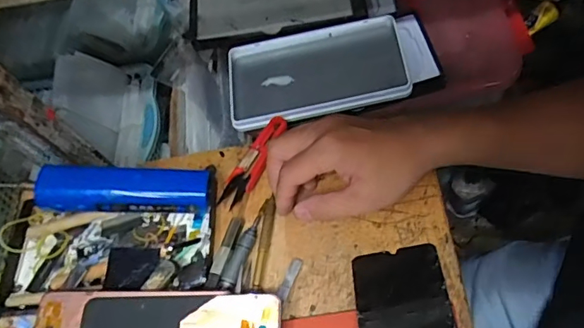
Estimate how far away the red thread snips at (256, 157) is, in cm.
44.7
